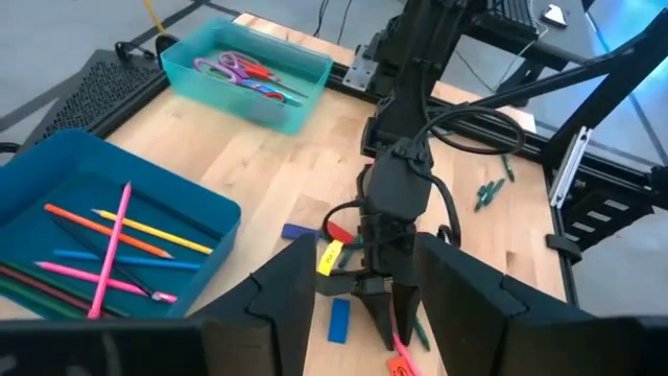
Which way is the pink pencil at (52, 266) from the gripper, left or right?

Left.

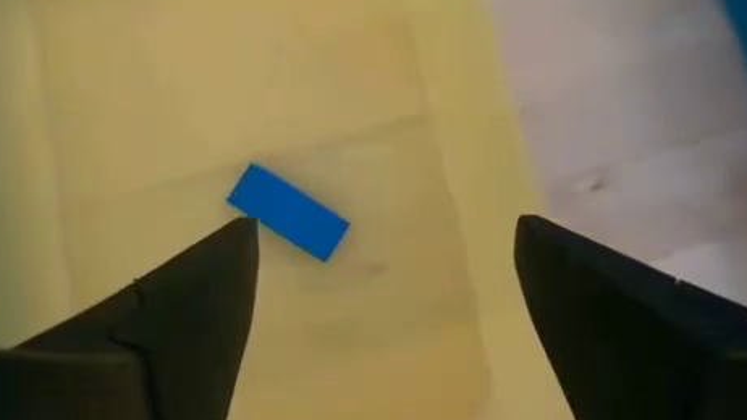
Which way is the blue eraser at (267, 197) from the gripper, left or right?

Left.

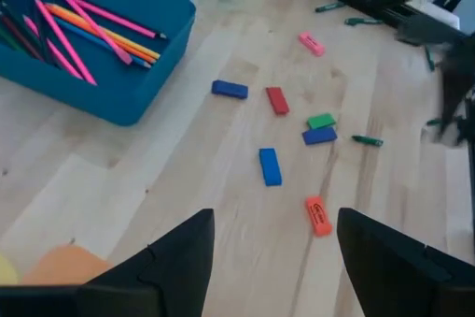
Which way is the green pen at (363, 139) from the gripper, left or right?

Right.

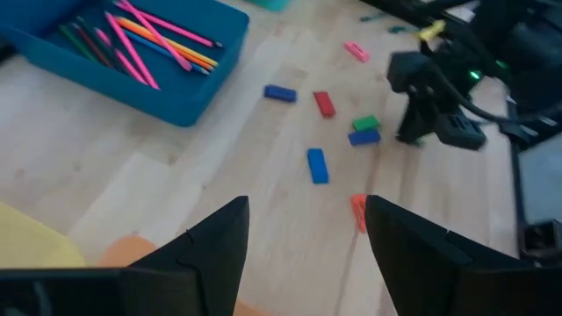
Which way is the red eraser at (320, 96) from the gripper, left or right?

Right.

